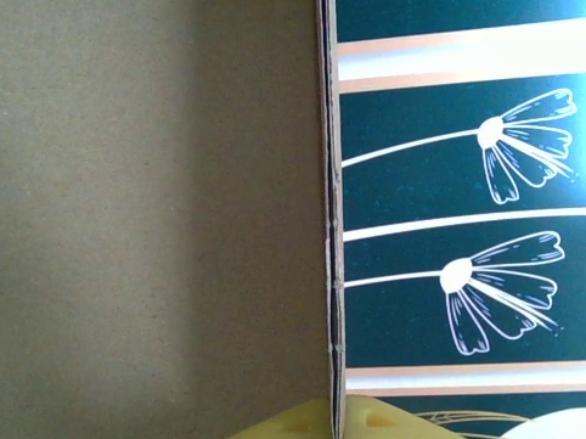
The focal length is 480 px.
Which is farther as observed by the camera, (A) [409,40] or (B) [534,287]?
(B) [534,287]

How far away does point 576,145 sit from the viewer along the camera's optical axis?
42.8cm

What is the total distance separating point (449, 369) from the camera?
1.744 ft

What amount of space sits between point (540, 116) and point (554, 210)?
0.311 feet

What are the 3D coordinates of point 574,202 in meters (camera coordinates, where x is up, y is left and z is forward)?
(0.017, -0.272, 0.446)

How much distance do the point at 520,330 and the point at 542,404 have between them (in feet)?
0.358

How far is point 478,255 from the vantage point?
47.9cm

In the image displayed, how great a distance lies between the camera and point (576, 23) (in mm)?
396

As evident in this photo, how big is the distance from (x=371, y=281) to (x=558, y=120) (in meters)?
0.236

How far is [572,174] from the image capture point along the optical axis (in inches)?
17.22

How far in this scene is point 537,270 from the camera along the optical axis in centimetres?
47.4

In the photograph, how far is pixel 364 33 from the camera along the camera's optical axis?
425 mm

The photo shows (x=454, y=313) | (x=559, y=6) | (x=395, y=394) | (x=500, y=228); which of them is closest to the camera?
(x=559, y=6)

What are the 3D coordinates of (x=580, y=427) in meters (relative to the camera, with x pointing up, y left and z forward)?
(-0.248, -0.343, 0.534)

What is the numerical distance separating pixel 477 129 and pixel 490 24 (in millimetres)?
88

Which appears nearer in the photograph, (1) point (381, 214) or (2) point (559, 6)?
(2) point (559, 6)

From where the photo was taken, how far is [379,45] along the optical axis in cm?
42.6

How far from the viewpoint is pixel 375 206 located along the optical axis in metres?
0.477

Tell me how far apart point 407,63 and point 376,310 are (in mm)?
255

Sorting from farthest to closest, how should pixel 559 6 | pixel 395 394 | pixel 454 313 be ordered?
pixel 395 394 > pixel 454 313 > pixel 559 6

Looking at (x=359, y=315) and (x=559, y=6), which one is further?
(x=359, y=315)

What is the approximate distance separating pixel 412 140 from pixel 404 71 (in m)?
0.063

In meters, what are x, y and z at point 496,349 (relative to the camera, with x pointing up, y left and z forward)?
(-0.145, -0.227, 0.514)
